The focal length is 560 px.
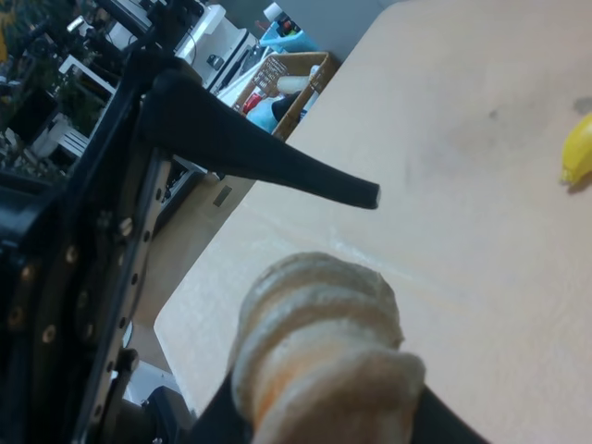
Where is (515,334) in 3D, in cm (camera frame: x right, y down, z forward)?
(14.5, 7.4, 37.9)

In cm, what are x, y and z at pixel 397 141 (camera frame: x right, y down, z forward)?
(10.4, -8.6, 59.3)

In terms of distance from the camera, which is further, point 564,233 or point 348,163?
point 348,163

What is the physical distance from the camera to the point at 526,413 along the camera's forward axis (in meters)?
0.346

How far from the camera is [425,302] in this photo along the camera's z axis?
1.465ft

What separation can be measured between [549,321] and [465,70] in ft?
0.998

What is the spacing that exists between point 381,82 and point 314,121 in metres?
0.110

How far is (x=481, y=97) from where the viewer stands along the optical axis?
53.7cm

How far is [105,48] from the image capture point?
2.749 metres

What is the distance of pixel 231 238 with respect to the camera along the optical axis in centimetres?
73.3

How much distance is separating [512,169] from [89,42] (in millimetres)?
2658

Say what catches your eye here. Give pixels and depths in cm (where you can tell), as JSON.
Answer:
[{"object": "roll", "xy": [324, 351]}, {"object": "basket", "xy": [275, 77], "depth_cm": 146.6}, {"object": "yellow banana", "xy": [578, 149], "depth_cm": 39.1}]

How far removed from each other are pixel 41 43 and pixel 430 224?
2789 millimetres

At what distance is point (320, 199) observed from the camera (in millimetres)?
635

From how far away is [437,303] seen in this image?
43.8cm

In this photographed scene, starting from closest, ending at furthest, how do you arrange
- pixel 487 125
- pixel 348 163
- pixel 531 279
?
pixel 531 279 < pixel 487 125 < pixel 348 163

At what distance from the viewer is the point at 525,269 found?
0.401m

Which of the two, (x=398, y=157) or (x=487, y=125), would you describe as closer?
(x=487, y=125)
